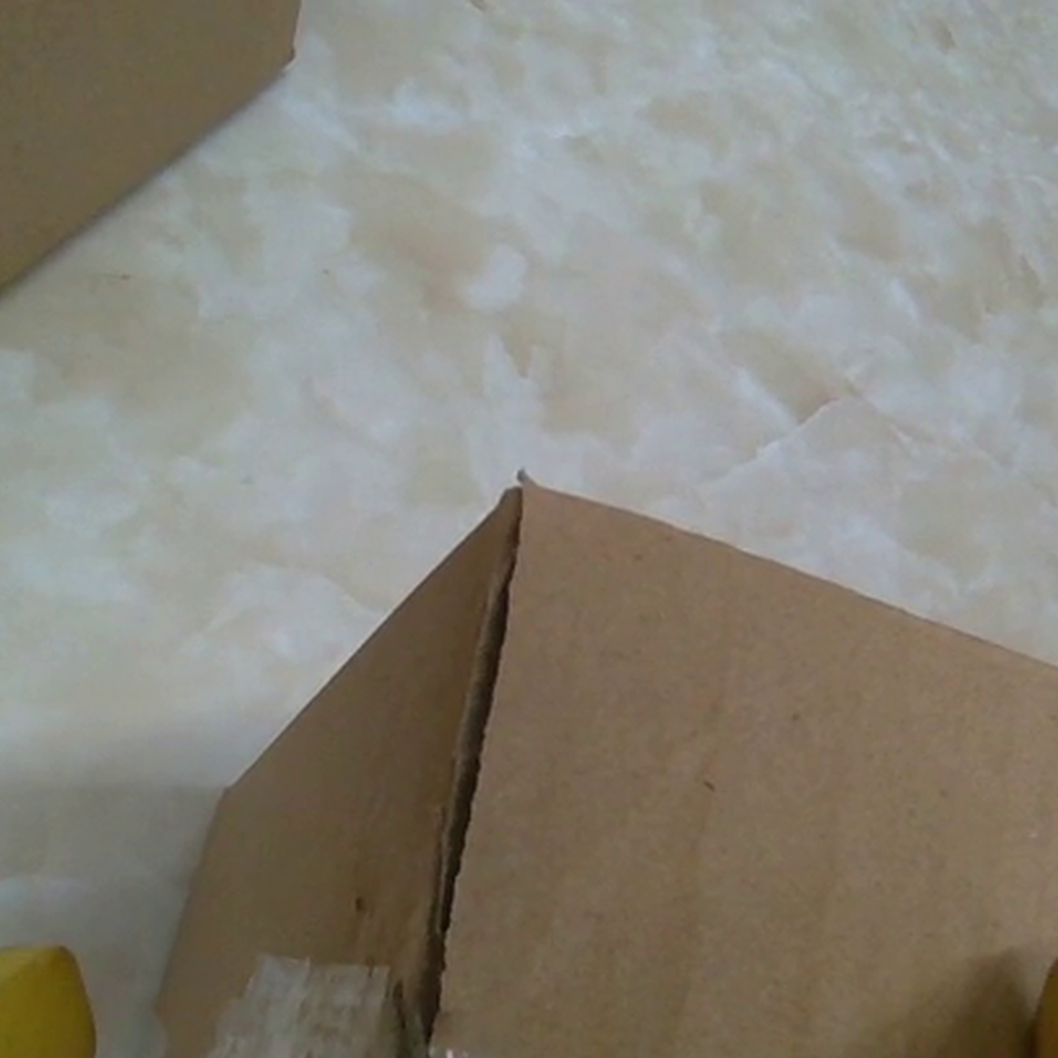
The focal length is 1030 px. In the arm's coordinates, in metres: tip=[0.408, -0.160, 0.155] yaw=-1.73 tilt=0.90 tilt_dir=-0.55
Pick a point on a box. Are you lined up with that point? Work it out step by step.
Box: pixel (830, 859)
Where the gripper would land if lowered vertically: (561, 1006)
Error right in the image ~ 0.019 m
Error up in the image ~ 0.013 m
Image right, in the arm's axes = (cos(yaw), sin(yaw)) = (cos(-1.73), sin(-1.73)) = (-0.159, -0.987)
Image up, in the arm's axes = (-sin(yaw), cos(yaw)) = (0.987, -0.159)
Move = error right * image right + error up * image up = 0.019 * (-0.159, -0.987) + 0.013 * (0.987, -0.159) = (0.010, -0.021) m
Target = tip + move = (0.408, -0.160) + (0.010, -0.021) = (0.418, -0.181) m
Length of the move = sqrt(0.010**2 + (-0.021)**2) = 0.023 m
Lined up (within 0.02 m)? 0.023 >= 0.02, so no
